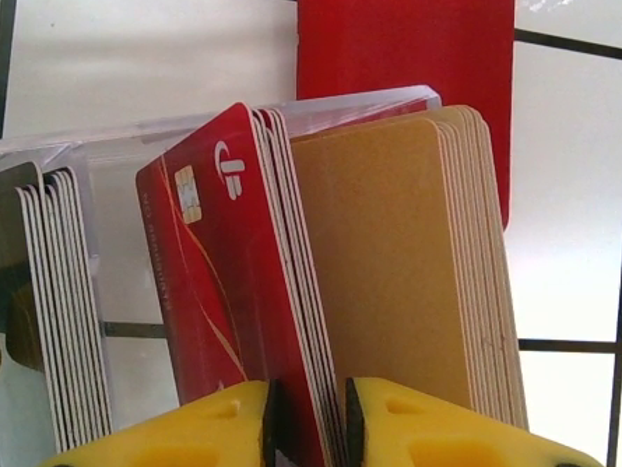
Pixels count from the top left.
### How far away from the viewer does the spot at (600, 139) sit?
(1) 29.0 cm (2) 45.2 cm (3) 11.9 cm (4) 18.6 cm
4

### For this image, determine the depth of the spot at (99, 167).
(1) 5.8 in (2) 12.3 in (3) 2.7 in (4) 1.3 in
1

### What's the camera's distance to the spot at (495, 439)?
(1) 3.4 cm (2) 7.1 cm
2

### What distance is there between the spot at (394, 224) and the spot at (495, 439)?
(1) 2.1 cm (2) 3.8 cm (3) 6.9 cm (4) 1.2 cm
2

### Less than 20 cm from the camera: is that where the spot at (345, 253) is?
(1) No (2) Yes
2

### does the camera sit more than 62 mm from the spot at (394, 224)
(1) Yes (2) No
1

